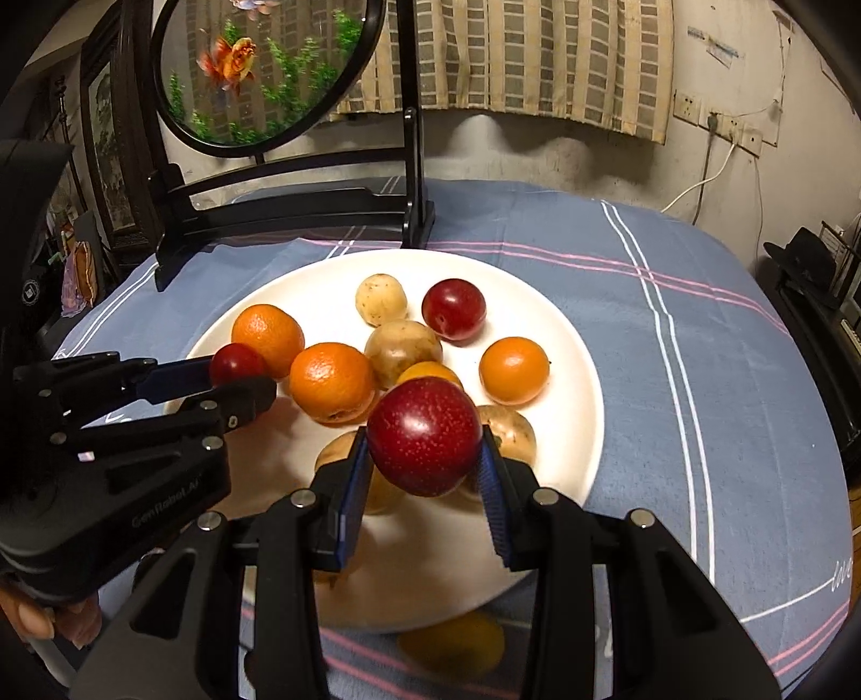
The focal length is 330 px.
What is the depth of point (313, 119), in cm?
24.4
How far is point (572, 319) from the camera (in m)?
0.225
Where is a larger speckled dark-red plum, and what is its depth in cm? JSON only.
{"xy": [424, 435], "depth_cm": 9.4}
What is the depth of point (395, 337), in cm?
18.3
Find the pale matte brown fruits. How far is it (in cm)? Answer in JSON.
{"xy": [404, 347], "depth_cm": 17.9}
